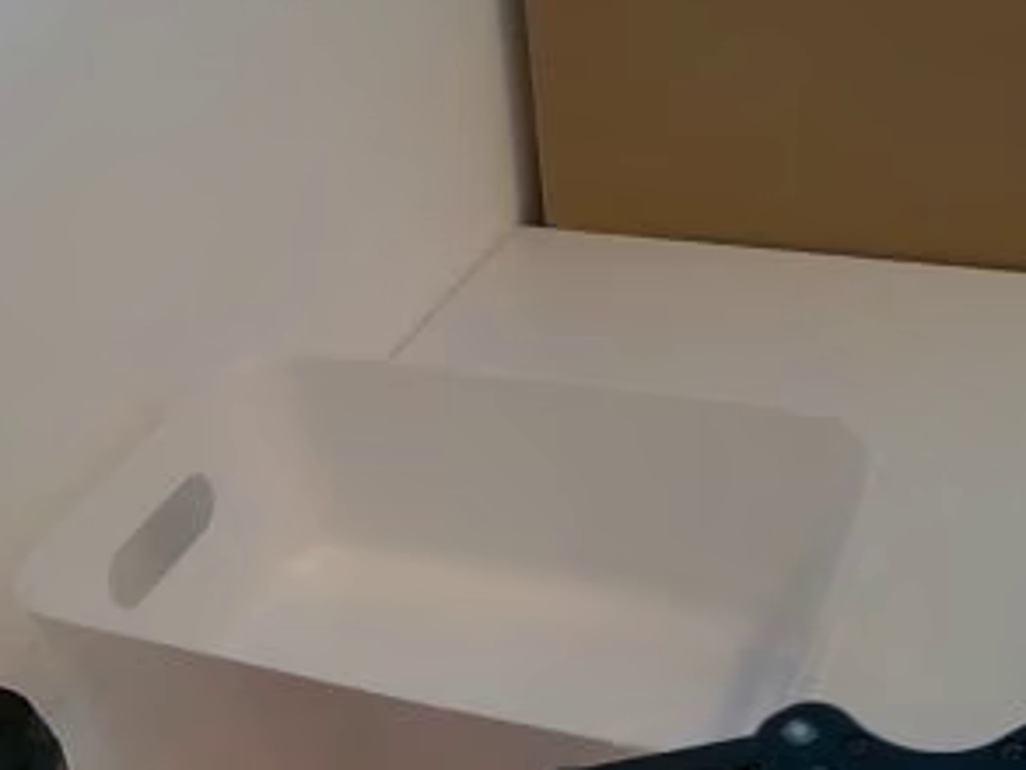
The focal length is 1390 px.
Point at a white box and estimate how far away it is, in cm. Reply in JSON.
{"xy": [400, 586], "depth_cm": 66.9}
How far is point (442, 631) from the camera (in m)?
0.642
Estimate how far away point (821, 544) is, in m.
0.557
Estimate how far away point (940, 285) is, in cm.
86.3
